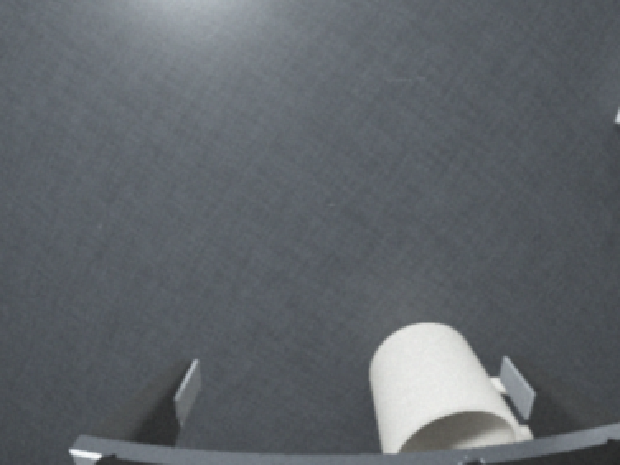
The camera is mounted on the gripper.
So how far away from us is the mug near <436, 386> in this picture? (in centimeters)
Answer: 17.7 cm
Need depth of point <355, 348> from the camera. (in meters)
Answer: 0.247 m
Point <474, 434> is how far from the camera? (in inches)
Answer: 8.2 in
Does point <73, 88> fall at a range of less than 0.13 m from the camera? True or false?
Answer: false
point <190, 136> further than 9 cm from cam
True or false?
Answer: true
